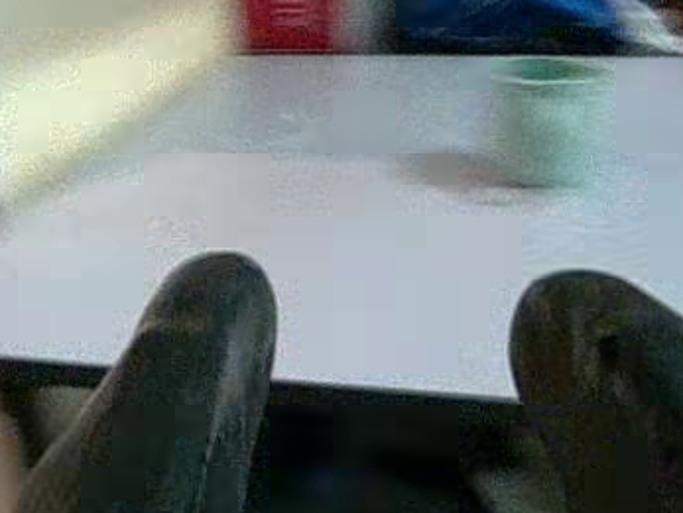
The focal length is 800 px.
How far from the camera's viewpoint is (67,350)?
376mm

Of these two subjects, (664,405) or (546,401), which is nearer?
(664,405)

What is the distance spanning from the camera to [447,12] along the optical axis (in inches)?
39.99

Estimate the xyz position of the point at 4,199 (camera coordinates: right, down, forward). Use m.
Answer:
(-0.237, -0.040, 0.557)

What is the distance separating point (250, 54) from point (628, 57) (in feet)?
1.50

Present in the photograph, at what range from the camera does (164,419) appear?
0.06 m

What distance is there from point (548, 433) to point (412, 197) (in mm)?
443

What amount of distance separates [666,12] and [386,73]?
0.40 meters

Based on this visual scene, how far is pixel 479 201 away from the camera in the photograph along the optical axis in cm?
52.1

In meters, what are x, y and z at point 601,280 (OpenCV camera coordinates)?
(0.030, 0.003, 0.094)

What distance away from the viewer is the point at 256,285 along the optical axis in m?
0.10

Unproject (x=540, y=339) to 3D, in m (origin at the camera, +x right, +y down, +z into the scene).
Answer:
(0.024, 0.010, 0.097)

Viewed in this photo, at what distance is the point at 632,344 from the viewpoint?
77 mm

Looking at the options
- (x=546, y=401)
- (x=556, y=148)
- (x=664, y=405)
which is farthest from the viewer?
(x=556, y=148)

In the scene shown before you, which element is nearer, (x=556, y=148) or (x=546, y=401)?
(x=546, y=401)

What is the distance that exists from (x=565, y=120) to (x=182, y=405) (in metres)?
0.50

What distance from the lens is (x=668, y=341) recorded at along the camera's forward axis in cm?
7.6

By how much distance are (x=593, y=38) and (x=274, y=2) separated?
39.7 centimetres

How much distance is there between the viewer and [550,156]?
1.750ft

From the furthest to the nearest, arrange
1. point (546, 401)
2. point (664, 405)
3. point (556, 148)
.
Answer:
point (556, 148), point (546, 401), point (664, 405)

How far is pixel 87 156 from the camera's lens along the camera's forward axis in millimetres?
678

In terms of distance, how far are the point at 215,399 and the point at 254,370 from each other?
19 mm
